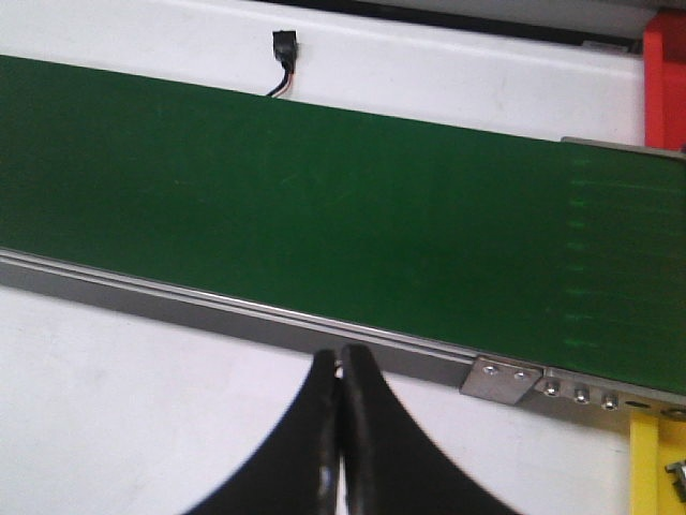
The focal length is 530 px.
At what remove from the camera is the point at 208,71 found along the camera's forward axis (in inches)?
18.91

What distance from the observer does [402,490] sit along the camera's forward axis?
6.4cm

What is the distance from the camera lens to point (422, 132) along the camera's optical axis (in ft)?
1.123

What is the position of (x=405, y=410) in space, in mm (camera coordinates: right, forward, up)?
(11, 87, -27)

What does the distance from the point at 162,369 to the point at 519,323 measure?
226 millimetres

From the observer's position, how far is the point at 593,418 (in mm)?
321

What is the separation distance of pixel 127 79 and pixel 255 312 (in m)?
0.201

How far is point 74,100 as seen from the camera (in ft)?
1.223

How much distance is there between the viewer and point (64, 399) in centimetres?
34.4

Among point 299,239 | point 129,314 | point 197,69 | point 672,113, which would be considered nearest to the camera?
point 299,239

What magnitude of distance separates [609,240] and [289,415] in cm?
27.0

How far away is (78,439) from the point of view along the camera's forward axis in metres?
0.332

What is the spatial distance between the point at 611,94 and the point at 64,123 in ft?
1.382

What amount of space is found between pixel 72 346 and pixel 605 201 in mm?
353

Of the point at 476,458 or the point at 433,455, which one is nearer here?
the point at 433,455

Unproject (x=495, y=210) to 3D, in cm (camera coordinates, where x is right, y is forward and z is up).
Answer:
(9.2, 31.3, 2.0)

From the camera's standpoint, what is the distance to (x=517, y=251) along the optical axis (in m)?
0.300

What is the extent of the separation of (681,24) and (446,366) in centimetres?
34.4

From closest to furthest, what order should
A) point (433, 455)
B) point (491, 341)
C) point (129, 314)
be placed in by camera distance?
1. point (433, 455)
2. point (491, 341)
3. point (129, 314)

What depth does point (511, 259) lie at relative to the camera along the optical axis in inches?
11.72

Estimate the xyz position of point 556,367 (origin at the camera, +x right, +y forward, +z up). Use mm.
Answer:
(110, 268, -62)

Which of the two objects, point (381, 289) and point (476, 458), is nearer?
point (381, 289)
